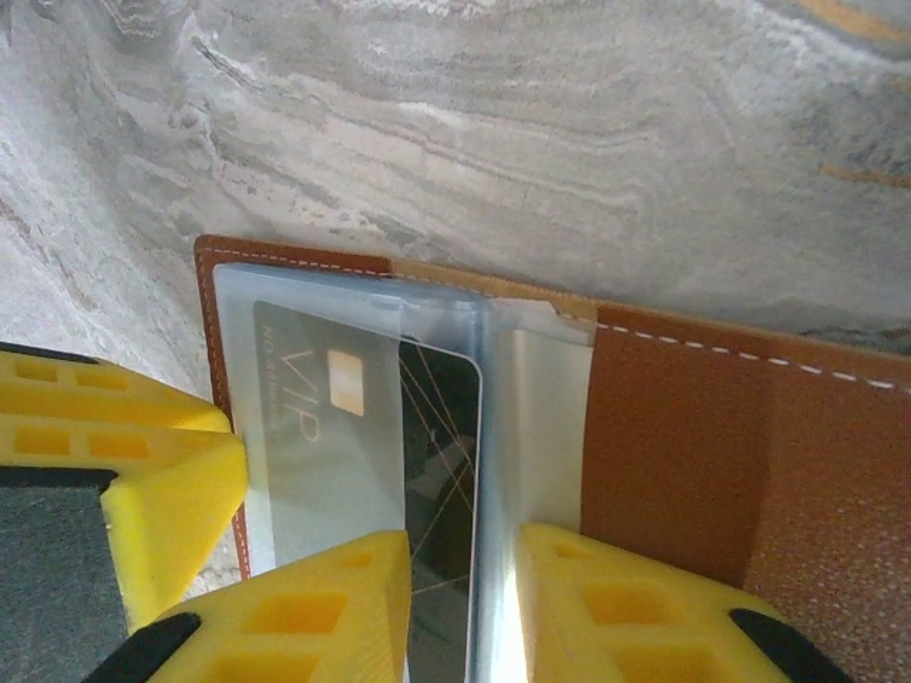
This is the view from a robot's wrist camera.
Q: If the end effector should aim straight at the card holder at (748, 451), what in-plane move is needed?
A: Right 3.5 cm / up 3.0 cm
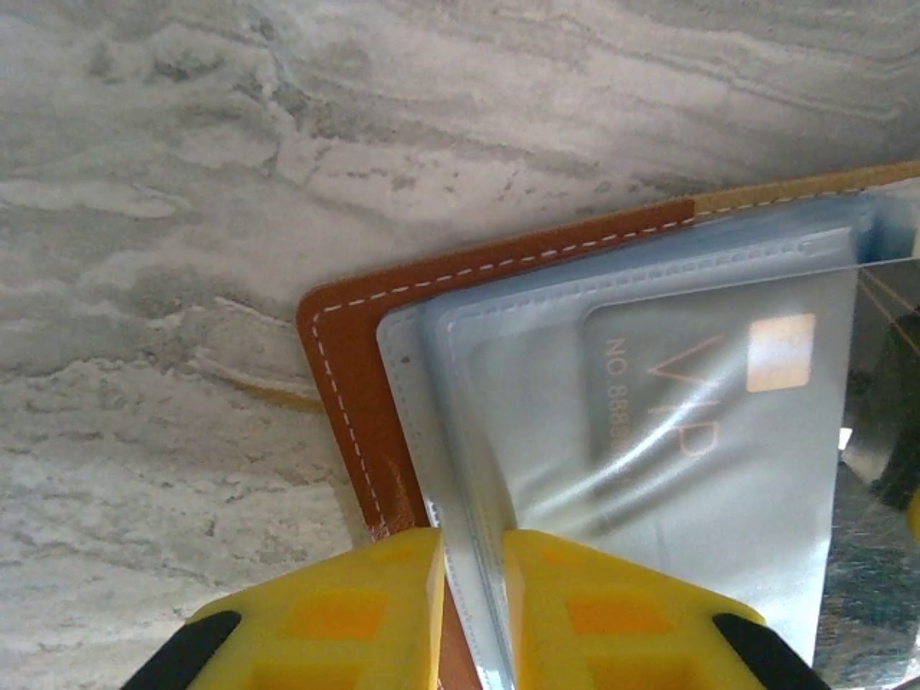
Q: If the end effector should aim straight at the leather cover at (339, 315), what in-plane move is needed?
A: Left 1.9 cm / up 4.2 cm
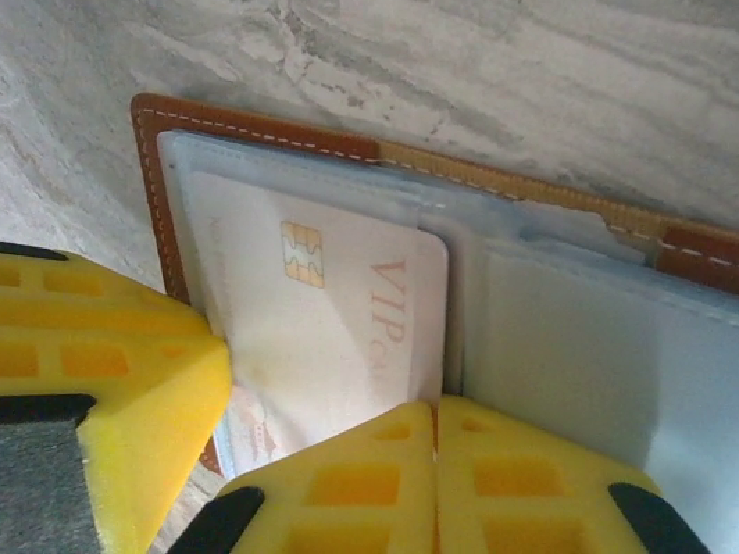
Q: If the end effector should aim straight at the thin credit card at (325, 296), what in-plane move is needed?
A: Left 1.9 cm / up 2.0 cm
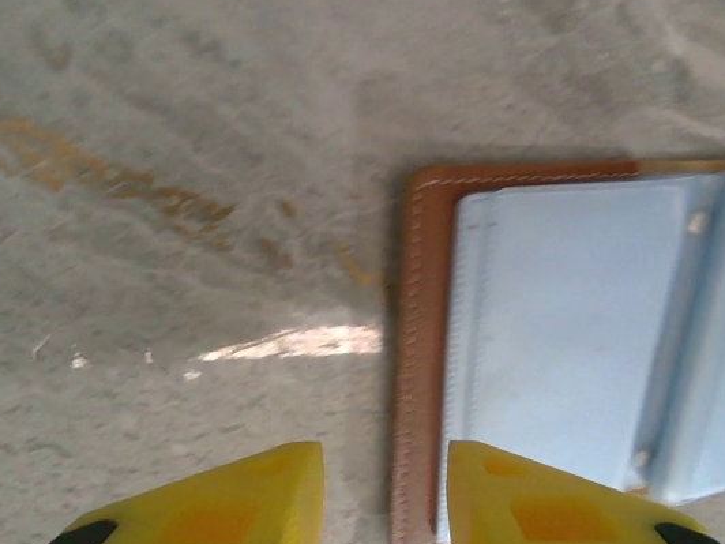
Q: If the end effector should aim straight at the wallet at (668, 220), what in-plane move is needed?
A: Right 7.1 cm / up 2.5 cm
